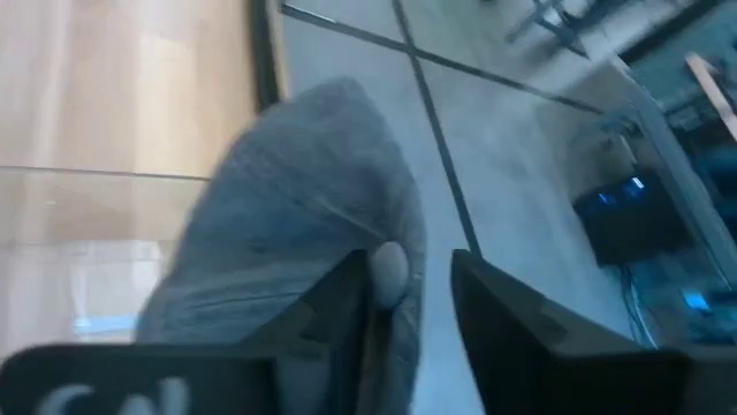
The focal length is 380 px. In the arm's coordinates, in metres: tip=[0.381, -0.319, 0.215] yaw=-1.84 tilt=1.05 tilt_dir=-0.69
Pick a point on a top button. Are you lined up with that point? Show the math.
Top button: at (389, 269)
Spot straight below the gripper: (206, 365)
Gap right in the image ≈ -0.017 m, ignoring height (the point only appears right of the landing spot because of the viewpoint)
Gap up in the image ≈ -0.008 m, ignoring height (the point only appears above the landing spot because of the viewpoint)
Image right, in the arm's axes = (cos(yaw), sin(yaw)) = (cos(-1.84), sin(-1.84)) = (-0.266, -0.964)
Image up, in the arm's axes = (-sin(yaw), cos(yaw)) = (0.964, -0.266)
Move = gap right × image right + gap up × image up = -0.017 × (-0.266, -0.964) + (-0.008) × (0.964, -0.266) = (-0.003, 0.019) m
Goal = tip + move = (0.381, -0.319) + (-0.003, 0.019) = (0.378, -0.300) m
Length of the move = √((-0.003)² + 0.019²) = 0.019 m
Lined up (within 0.02 m)? 0.019 < 0.02, so yes
